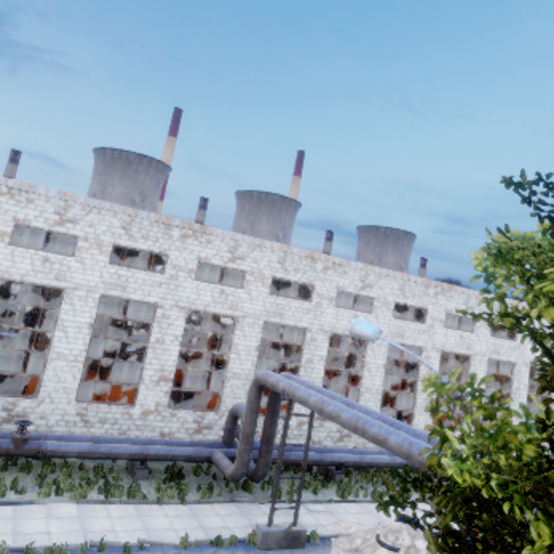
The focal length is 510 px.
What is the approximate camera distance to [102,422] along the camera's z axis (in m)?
25.9

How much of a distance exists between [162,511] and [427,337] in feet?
69.3

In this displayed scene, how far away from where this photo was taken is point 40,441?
20786mm

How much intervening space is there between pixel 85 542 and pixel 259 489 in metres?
9.27

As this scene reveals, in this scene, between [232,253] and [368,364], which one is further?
[368,364]

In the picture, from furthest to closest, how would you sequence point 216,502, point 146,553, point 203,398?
point 203,398 > point 216,502 > point 146,553

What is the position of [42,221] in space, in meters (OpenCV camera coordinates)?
(-11.06, -2.72, 24.04)

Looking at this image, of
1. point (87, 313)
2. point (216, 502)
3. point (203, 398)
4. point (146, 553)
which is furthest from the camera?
point (203, 398)

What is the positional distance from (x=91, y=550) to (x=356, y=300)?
1609 inches

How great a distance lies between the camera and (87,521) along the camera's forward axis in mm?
18168

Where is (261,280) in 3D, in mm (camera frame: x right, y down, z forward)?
(-892, 50, 29265)

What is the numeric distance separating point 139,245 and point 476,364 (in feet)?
81.7

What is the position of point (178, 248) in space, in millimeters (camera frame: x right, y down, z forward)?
(-5208, -1623, 27025)

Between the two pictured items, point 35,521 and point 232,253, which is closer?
point 35,521

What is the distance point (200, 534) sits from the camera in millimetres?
18789

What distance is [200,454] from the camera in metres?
23.5

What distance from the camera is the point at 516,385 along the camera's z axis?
1531 inches

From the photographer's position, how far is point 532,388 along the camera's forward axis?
48.2m

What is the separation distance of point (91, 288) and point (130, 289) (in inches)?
72.0

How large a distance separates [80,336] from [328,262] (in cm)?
1438

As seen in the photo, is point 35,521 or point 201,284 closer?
point 35,521

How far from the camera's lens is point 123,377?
97.0 feet

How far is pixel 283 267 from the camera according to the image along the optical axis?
98.0ft
